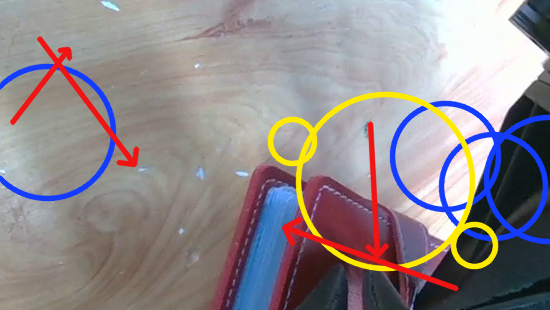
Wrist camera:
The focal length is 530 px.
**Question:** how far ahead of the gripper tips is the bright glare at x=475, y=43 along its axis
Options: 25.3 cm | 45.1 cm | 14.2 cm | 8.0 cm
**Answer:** 14.2 cm

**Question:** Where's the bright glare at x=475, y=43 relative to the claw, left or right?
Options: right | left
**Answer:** right

